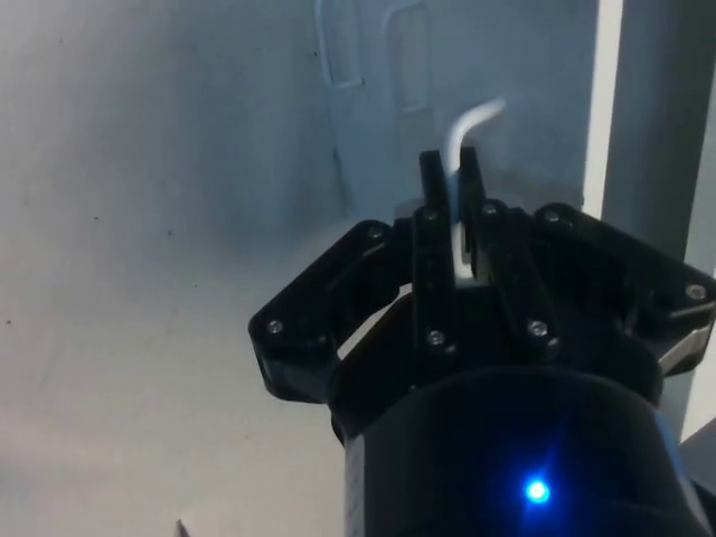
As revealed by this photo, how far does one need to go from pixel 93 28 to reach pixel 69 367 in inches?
10.03

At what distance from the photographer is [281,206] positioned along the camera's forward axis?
57.8cm

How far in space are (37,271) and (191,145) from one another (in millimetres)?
142

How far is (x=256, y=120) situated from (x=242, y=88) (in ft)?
0.09

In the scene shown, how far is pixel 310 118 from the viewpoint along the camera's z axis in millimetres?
557

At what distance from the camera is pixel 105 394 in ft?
1.85

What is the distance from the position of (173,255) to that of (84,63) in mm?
158

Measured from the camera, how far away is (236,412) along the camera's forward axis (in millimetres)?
652

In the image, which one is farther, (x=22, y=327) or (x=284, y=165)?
(x=284, y=165)

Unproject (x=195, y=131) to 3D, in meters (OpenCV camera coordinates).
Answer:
(-0.123, -0.111, 0.509)

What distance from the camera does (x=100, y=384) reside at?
558 millimetres

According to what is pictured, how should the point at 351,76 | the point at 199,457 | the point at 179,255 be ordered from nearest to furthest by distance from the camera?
1. the point at 351,76
2. the point at 179,255
3. the point at 199,457

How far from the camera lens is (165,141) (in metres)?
0.50

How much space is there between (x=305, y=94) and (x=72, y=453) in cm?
35.4

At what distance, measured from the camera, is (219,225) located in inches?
21.82

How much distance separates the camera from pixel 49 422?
0.55 m

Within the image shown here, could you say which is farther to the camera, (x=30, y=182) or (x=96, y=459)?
(x=96, y=459)

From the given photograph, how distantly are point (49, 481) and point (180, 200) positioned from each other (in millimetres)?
262

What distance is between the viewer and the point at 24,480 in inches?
21.95

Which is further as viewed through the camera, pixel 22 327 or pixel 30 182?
pixel 22 327

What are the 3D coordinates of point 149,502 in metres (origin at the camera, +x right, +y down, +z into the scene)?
(-0.197, 0.208, 0.641)

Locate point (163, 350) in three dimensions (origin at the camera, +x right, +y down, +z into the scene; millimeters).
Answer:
(-166, 59, 578)

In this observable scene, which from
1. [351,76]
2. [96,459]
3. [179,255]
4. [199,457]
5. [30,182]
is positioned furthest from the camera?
[199,457]
